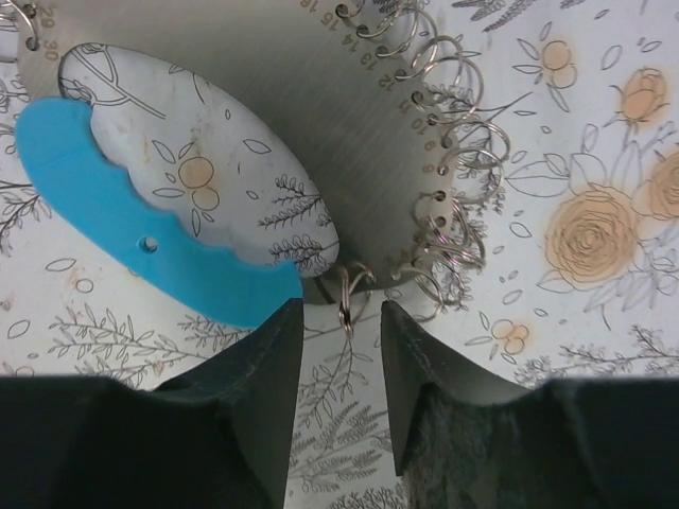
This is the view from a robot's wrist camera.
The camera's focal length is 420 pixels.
- If I'm looking through this camera, how far away is the spot at pixel (89, 167) (millimetres)?
= 144
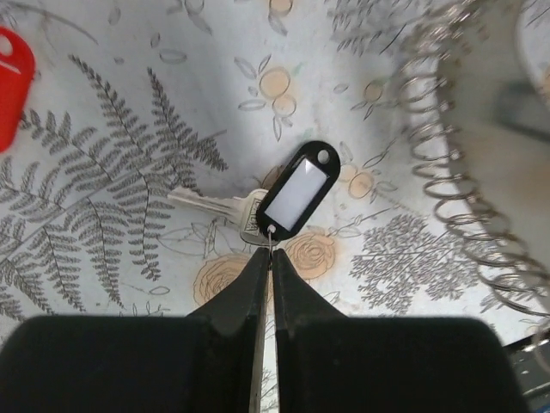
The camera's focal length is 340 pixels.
- If I'm looking through this camera, how far away is the spot at pixel (38, 279) (millimetres)?
= 152
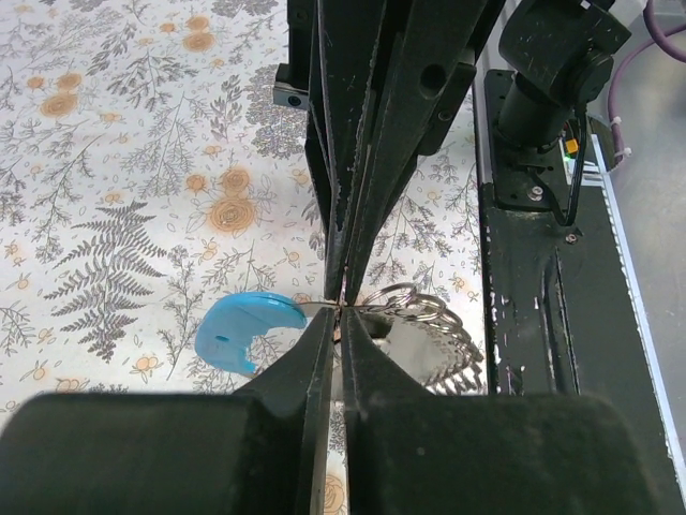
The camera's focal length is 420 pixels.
- If I'm looking through this camera, how far away is the spot at pixel (360, 59) (millimetres)?
= 122
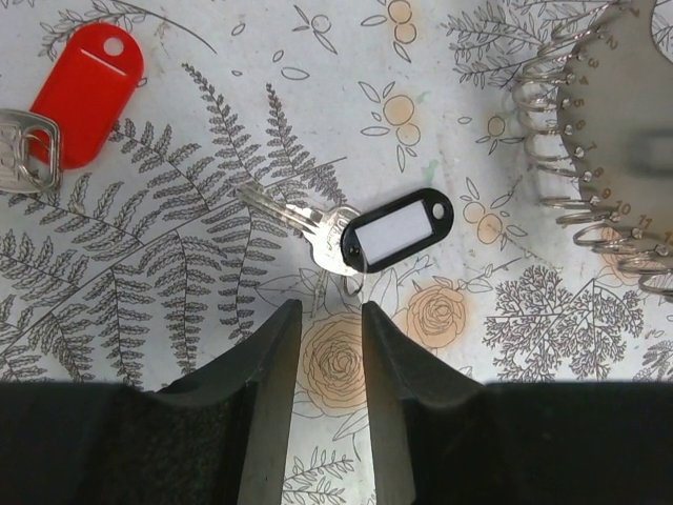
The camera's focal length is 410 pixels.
- If I'm looking through this camera, how far away is the spot at pixel (84, 338) (millimetres)?
= 134
